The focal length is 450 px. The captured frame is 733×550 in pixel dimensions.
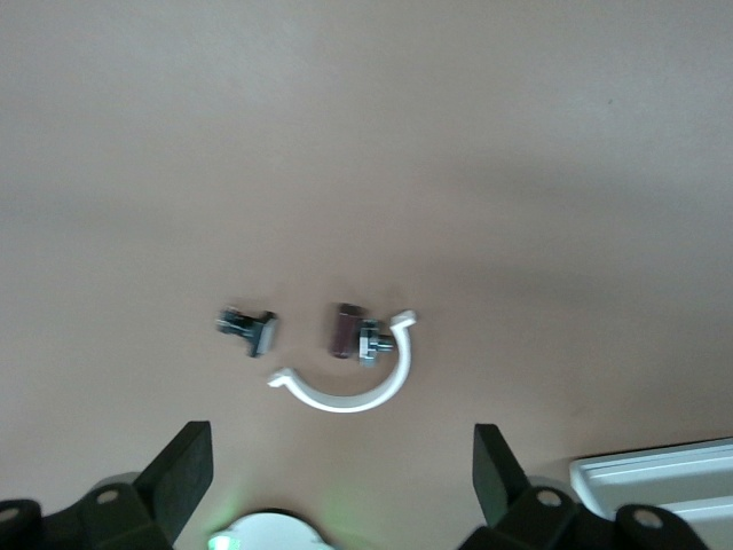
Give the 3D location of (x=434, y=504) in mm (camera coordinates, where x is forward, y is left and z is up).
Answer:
(649, -95, -330)

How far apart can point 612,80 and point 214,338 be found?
525 millimetres

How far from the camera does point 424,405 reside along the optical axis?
23.03 inches

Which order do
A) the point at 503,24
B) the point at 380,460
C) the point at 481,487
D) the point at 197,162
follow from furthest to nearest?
the point at 380,460
the point at 197,162
the point at 503,24
the point at 481,487

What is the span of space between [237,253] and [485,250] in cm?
28.3

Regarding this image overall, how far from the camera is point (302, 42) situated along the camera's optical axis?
430 millimetres

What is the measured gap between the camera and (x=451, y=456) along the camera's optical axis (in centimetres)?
61.6

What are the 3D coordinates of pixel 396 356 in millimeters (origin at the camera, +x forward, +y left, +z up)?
(556, -33, -96)

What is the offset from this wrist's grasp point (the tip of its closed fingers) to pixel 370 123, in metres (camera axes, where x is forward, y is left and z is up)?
(0.293, -0.011, 0.224)

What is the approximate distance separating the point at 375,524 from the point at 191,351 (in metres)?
0.378

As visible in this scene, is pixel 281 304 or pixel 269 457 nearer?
pixel 281 304

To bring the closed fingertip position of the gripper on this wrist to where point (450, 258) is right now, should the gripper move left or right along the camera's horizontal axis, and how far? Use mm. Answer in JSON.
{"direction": "right", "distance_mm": 103}

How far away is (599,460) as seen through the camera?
60.5 cm

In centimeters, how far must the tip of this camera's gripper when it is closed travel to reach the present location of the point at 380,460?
49.3

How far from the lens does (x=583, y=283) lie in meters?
0.520

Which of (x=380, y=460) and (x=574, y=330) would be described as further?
(x=380, y=460)

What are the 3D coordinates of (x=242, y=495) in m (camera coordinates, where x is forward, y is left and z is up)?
(0.646, 0.187, -0.316)

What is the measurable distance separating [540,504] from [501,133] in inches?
16.63

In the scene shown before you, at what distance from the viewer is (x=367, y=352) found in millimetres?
528

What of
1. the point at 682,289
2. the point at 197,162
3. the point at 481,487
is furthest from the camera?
the point at 682,289

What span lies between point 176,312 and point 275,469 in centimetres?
26.5

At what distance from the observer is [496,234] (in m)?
0.499

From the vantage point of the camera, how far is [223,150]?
468mm

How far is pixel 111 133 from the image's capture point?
46.3cm

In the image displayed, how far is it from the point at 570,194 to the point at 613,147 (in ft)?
0.202

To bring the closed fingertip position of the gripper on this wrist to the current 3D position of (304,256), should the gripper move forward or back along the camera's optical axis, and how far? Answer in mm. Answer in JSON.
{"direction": "forward", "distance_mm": 346}

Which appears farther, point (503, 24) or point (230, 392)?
point (230, 392)
